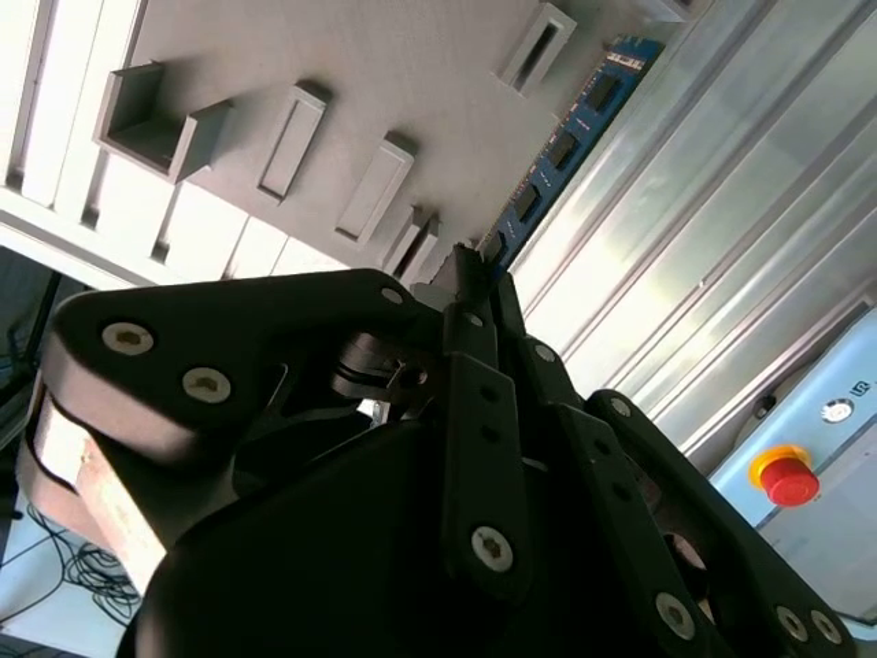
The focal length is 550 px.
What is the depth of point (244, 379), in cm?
7.8
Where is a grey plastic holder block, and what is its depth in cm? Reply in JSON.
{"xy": [550, 28], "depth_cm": 22.5}
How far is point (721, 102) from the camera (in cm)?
26.0
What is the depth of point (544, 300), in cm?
31.7
